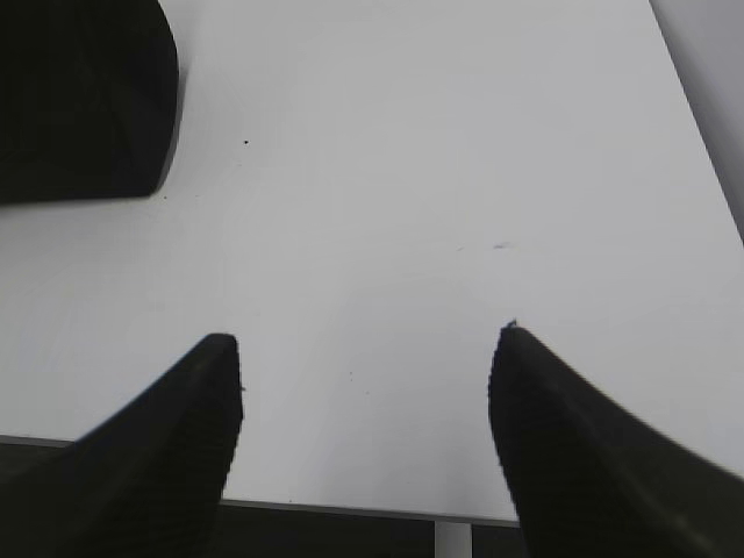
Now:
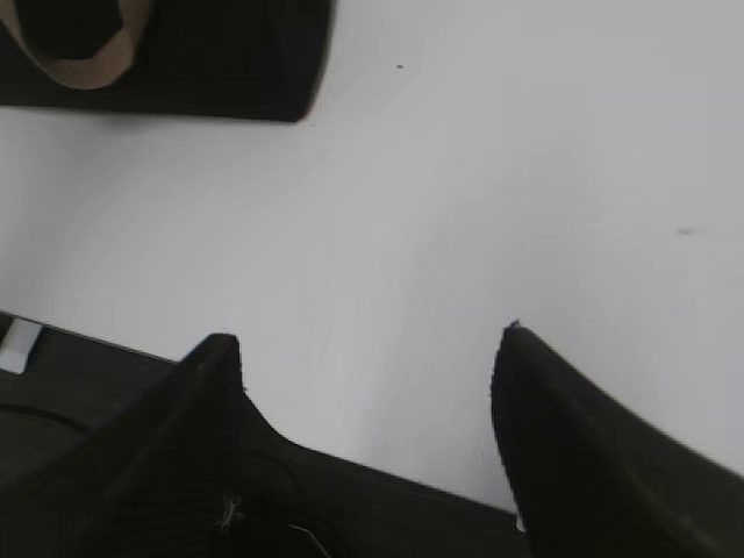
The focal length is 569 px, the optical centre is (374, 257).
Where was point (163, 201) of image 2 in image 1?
[12, 285]
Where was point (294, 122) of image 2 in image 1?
[145, 197]
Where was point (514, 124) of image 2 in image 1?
[351, 179]
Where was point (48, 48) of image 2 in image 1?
out of view
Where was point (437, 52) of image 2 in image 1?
[278, 128]
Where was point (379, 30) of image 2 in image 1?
[223, 114]
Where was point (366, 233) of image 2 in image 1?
[226, 285]
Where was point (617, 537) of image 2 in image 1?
on the gripper
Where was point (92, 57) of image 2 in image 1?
out of view
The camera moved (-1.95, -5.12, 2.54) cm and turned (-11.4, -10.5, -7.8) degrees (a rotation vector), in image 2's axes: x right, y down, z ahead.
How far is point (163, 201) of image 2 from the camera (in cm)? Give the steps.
Match in image 1: (12, 285)
Lens distortion: small
Without the rotation = (12, 285) rotated by (11.4, 10.5, 7.8) degrees = (147, 134)
Shift in y = 134 − 201 = -67 px
Pixels from centre = 134 − 257 = -123 px
Depth = (focal length × move down − pixels from centre × move ahead) / shift = (569 × (-5.12) − (-123) × 2.54) / (-67) = (-2913.28 − (-312.42)) / (-67) = -2600.86 / (-67) = 38.8 cm
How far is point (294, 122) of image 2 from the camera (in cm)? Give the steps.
Match in image 1: (145, 197)
Lens distortion: small
Without the rotation = (145, 197) rotated by (11.4, 10.5, 7.8) degrees = (269, 61)
Shift in y = 61 − 122 = -61 px
Pixels from centre = 61 − 257 = -196 px
Depth = (focal length × move down − pixels from centre × move ahead) / shift = (569 × (-5.12) − (-196) × 2.54) / (-61) = (-2913.28 − (-497.84)) / (-61) = -2415.44 / (-61) = 39.6 cm
